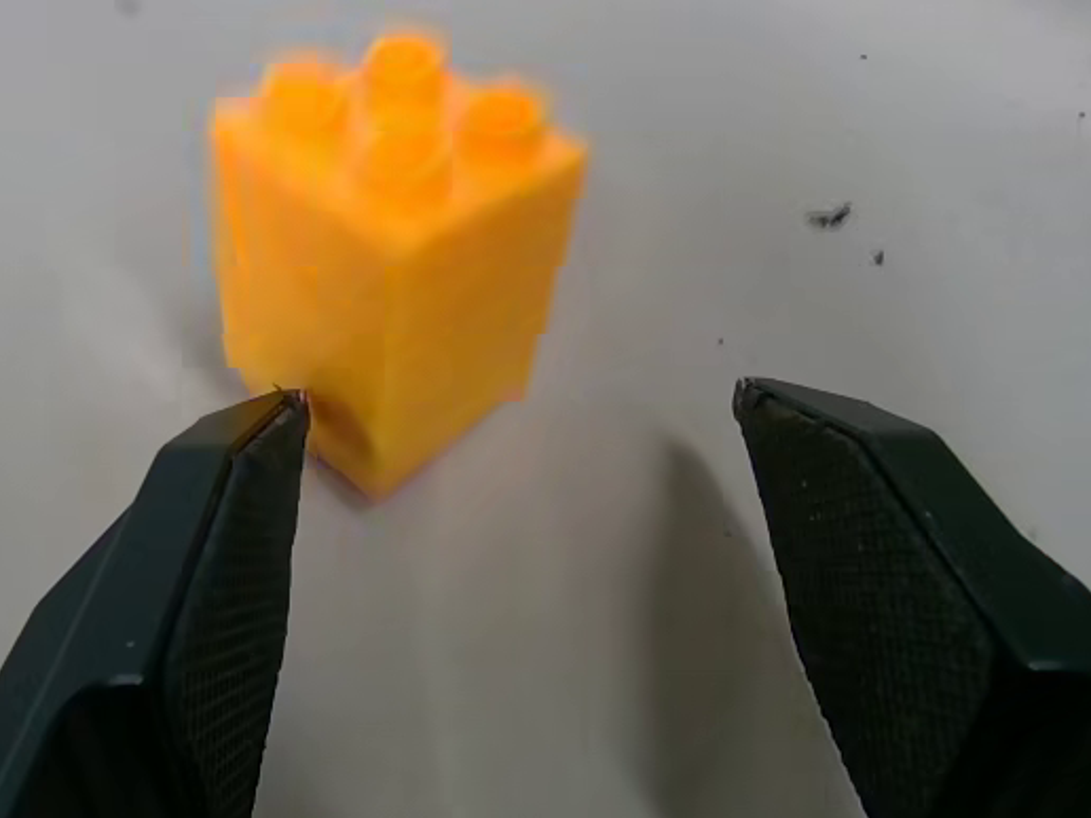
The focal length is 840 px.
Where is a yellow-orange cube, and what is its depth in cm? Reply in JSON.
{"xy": [394, 193], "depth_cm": 8.1}
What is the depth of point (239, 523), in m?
0.075
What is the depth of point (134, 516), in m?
0.069
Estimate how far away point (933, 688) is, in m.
0.062
